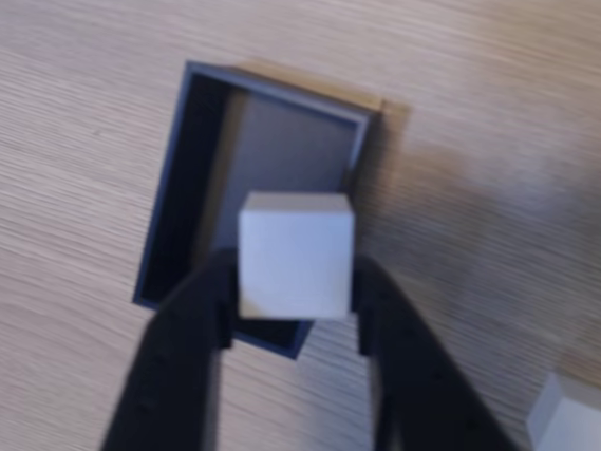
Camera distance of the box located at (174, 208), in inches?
~6.1 inches
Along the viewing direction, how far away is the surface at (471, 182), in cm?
~15.5 centimeters
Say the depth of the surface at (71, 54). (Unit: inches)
~6.5 inches
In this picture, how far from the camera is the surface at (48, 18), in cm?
~16.4 centimeters
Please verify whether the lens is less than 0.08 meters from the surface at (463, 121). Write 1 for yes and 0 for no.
0
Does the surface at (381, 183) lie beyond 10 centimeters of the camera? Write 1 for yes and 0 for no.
1
